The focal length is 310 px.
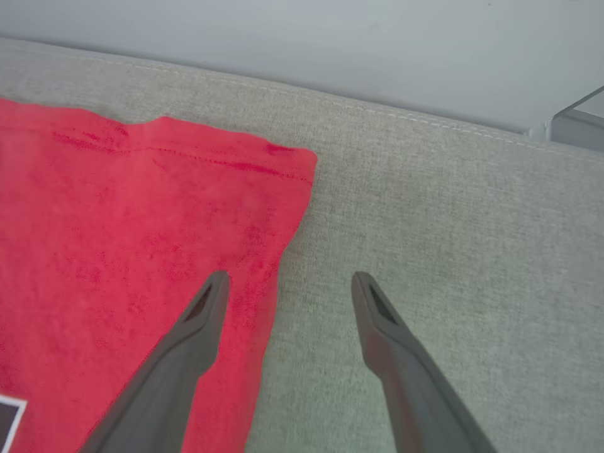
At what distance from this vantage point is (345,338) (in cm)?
15.8

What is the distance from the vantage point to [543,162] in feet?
0.628

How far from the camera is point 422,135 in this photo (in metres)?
0.188

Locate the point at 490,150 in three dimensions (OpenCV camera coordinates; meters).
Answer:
(0.111, -0.045, 0.190)

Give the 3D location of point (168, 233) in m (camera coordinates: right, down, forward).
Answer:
(-0.071, 0.004, 0.163)

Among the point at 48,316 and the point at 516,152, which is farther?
the point at 516,152

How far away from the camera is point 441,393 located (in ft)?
0.230

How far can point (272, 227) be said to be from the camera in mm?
169

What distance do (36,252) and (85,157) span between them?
5.8 cm

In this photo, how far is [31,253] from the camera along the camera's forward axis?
15.7cm

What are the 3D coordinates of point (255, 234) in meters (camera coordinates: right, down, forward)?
(-0.025, 0.005, 0.168)

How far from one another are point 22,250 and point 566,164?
1.031 ft

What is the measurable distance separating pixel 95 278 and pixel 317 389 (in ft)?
0.410

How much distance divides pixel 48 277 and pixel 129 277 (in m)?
0.043

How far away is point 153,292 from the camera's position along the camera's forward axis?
0.508ft

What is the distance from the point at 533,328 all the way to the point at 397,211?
94 mm

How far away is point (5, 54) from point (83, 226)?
0.435 ft

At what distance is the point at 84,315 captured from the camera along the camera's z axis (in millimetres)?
150

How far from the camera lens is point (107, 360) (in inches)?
5.71
